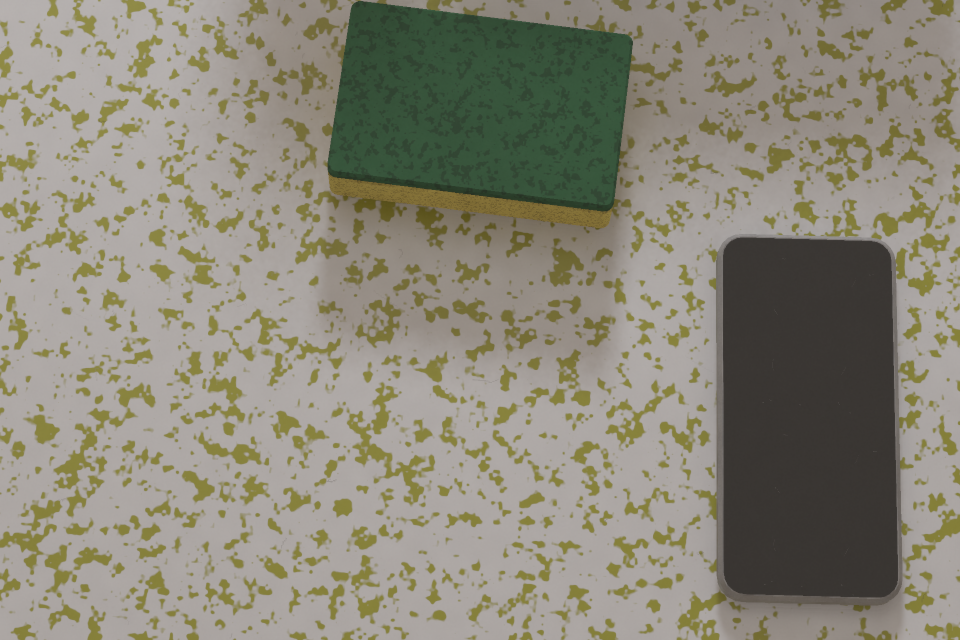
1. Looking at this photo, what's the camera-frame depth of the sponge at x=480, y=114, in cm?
100.0
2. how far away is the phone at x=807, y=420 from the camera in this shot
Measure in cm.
99.0
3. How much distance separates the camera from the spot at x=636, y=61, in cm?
103.8
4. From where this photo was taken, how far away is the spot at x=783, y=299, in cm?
100.3
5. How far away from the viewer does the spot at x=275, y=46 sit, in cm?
103.6
